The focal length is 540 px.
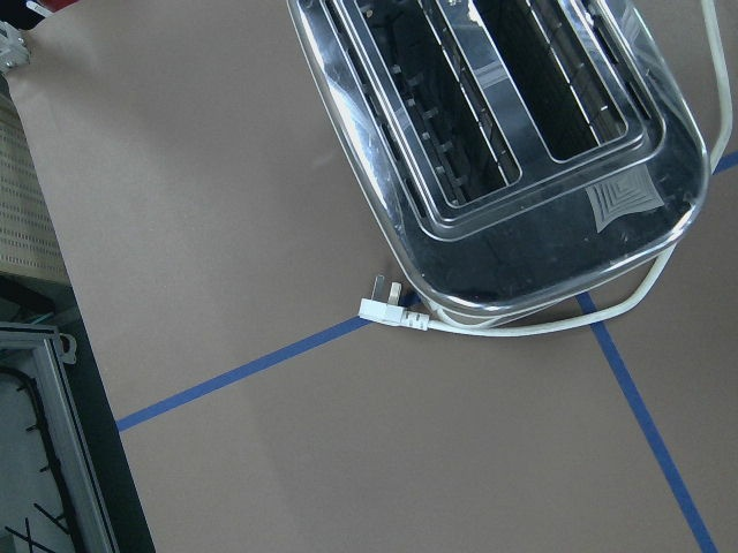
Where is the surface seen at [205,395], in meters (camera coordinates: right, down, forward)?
(-0.138, 0.099, 0.452)

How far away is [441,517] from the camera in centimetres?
41.0

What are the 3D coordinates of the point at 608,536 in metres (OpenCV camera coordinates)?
(0.175, 0.189, 0.391)

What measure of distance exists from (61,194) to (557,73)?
443 millimetres

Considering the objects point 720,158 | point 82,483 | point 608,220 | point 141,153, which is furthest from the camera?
point 82,483

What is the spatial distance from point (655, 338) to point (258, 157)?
35.6 cm

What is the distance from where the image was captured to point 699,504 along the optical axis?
38.4 centimetres

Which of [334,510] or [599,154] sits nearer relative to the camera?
[599,154]

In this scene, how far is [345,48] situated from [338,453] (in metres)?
0.300

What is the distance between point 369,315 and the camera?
0.417m

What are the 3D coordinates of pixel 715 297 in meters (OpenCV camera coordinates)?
(0.260, 0.014, 0.401)

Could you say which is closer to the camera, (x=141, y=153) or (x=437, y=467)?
(x=437, y=467)

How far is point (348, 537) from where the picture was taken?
0.419 meters

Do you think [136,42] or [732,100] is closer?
[732,100]

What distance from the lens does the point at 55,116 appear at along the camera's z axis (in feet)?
1.682

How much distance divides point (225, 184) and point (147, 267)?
4.01 inches

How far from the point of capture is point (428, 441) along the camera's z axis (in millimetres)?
419

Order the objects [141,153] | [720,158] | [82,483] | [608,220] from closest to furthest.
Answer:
[608,220]
[720,158]
[141,153]
[82,483]

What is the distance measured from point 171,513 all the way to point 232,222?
0.249m

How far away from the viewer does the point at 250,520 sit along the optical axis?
0.432 m

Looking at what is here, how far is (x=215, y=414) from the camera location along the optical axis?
17.67 inches

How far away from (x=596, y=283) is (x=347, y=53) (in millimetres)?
171

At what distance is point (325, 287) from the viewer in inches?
17.66
